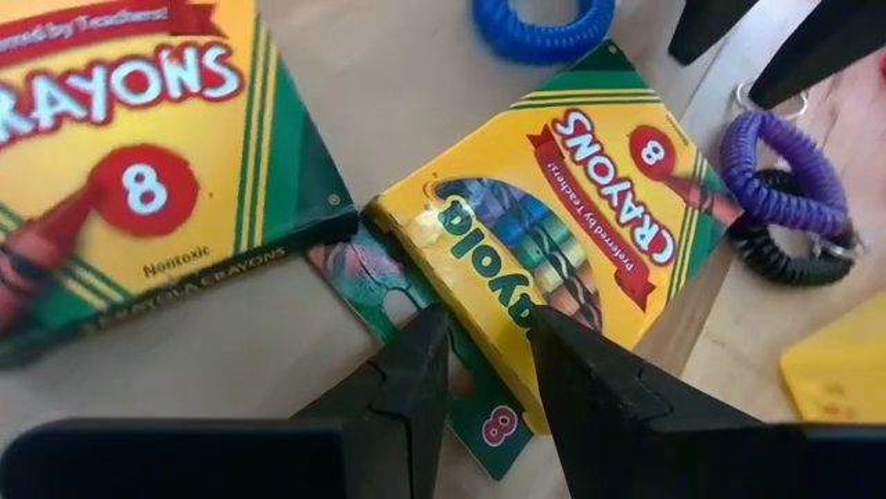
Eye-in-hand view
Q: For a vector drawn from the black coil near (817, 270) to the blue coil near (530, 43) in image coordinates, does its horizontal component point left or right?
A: left
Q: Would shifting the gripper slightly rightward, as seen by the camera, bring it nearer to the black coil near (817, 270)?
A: yes
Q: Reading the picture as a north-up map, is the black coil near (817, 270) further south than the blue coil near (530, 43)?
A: yes
